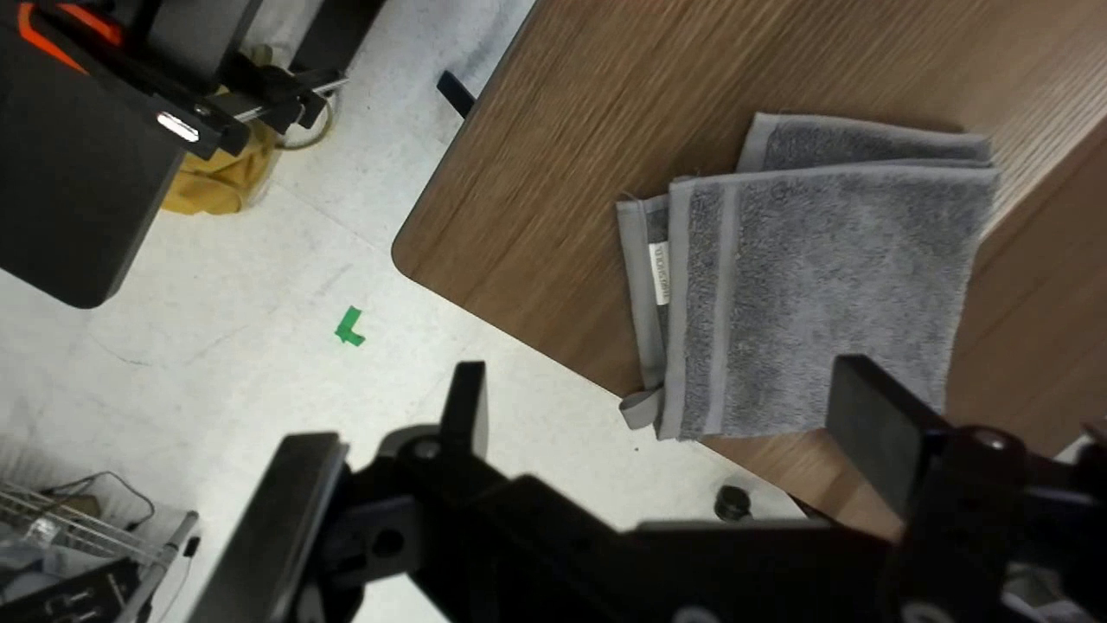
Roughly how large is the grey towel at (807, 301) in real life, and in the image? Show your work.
Physical size ≈ 17.9 cm
Edge pixels: (671, 295), (960, 309)
Size in the image = sqrt((960 - 671)^2 + (309 - 295)^2) = 289 px
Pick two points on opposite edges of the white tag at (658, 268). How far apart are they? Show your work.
Physical size ≈ 3.9 cm
Edge pixels: (658, 242), (660, 305)
Size in the image = sqrt((660 - 658)^2 + (305 - 242)^2) = 63 px
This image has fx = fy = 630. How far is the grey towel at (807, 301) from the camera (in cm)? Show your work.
Depth = focal length * physical size / size in the image = 630 * 17.9 / 289 = 39.0 cm
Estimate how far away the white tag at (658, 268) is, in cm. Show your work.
Depth = focal length * physical size / size in the image = 630 * 3.9 / 63 = 39.0 cm
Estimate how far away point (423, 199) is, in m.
0.358
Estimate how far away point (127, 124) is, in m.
0.333
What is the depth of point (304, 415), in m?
1.270
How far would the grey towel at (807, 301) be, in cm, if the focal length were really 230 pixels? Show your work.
Depth = focal length * physical size / size in the image = 230 * 17.9 / 289 = 14.2 cm
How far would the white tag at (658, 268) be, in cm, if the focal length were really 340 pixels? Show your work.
Depth = focal length * physical size / size in the image = 340 * 3.9 / 63 = 21.0 cm
